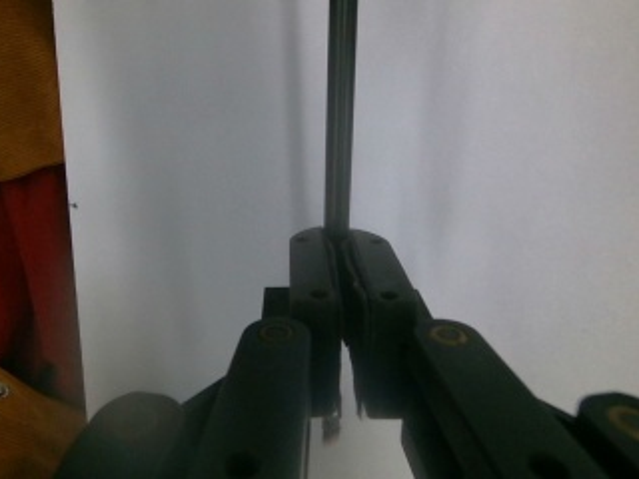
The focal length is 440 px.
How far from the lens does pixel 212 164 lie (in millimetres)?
149

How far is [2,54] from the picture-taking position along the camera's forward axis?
0.194 metres

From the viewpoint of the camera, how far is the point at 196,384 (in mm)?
159

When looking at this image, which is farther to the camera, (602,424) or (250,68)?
(250,68)

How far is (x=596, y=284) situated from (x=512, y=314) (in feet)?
0.095

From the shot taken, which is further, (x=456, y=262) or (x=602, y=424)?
(x=456, y=262)

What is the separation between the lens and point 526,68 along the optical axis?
0.470 feet

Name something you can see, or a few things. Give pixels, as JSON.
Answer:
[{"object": "stick", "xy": [338, 120]}]

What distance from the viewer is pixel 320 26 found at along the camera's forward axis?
143 mm

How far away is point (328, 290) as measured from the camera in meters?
0.081

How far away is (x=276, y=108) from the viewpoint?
147mm

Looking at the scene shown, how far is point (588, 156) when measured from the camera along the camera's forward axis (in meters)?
0.146

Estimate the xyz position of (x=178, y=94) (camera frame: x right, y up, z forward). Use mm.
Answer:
(-49, 50, 147)

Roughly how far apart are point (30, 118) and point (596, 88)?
0.234 meters

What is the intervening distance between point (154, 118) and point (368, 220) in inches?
3.23

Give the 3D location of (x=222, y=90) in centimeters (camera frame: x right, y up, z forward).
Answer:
(-3.3, 5.1, 14.7)

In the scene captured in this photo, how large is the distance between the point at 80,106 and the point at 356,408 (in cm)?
14.4

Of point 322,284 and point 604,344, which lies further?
point 604,344
